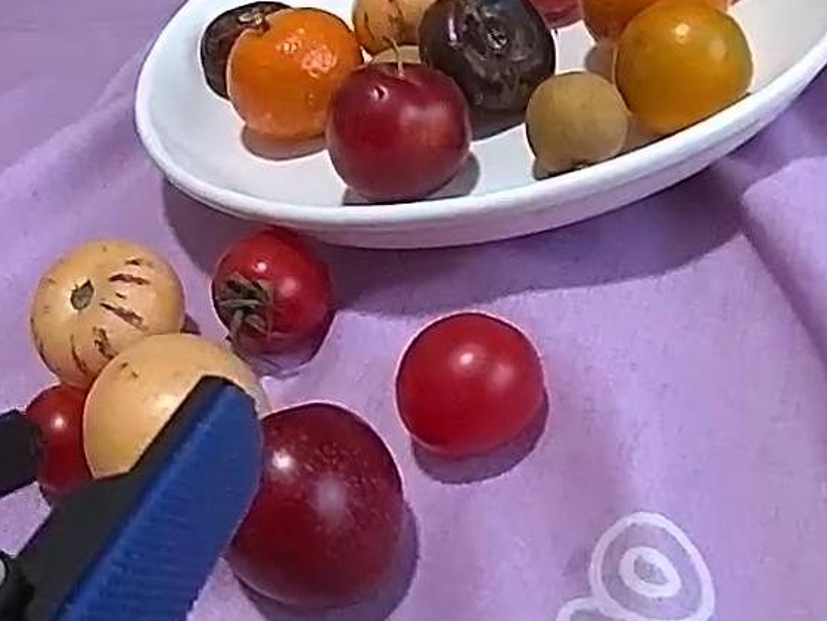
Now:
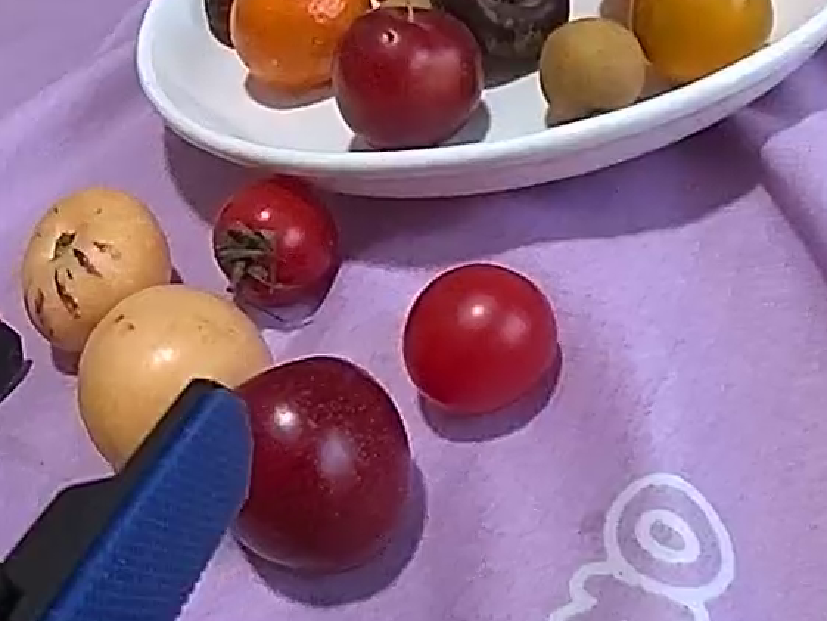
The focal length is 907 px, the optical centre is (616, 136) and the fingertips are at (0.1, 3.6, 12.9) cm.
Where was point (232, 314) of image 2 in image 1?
[231, 362]
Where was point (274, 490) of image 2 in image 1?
[273, 530]
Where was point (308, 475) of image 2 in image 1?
[306, 516]
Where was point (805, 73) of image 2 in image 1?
[784, 121]
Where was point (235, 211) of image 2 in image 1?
[232, 262]
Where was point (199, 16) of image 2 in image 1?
[196, 69]
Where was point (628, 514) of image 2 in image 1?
[612, 551]
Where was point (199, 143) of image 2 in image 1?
[196, 196]
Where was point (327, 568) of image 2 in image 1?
[325, 605]
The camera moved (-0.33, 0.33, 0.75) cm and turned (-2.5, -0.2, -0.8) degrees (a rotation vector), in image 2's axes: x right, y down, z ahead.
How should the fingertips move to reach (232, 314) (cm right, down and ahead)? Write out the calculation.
Match in image 1: (231, 362)
Lens distortion: too large to triangulate
Estimated depth ≈ 18.2 cm
Right of the camera ≈ -8.4 cm
Down from the camera ≈ 3.9 cm
From the fingertips = (right, down, depth) − fingertips = (-8.4, 3.9, 18.2) − (0.1, 3.6, 12.9) = (-8.5, 0.3, 5.3) cm
Would the fingertips close on that exact spot? no
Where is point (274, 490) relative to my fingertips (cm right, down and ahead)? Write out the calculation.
Match in image 1: (273, 530)
Lens distortion: too large to triangulate
Estimated depth ≈ 14.3 cm
Right of the camera ≈ -6.0 cm
Down from the camera ≈ 6.2 cm
From the fingertips = (right, down, depth) − fingertips = (-6.0, 6.2, 14.3) − (0.1, 3.6, 12.9) = (-6.1, 2.6, 1.4) cm
Would the fingertips close on that exact spot? no
